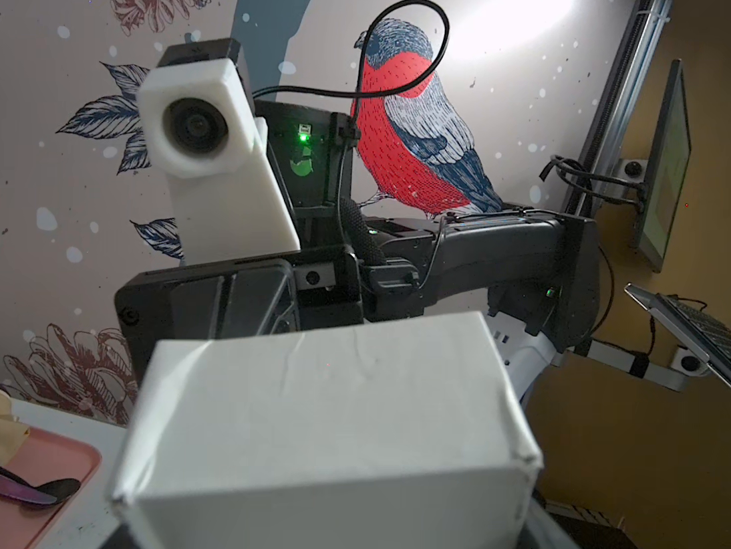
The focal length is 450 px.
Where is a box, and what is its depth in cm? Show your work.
Pixel: (329, 470)
Opposite edges: (118, 510), (539, 470)
Size in the image = sqrt((539 - 118)**2 + (510 - 470)**2) = 423 px
Real size ~ 6.7 cm
Depth = focal length * real size / size in the image = 450 * 6.7 / 423 = 7.1 cm
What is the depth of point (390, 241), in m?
0.306
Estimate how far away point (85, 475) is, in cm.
53.5
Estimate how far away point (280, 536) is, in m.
0.078
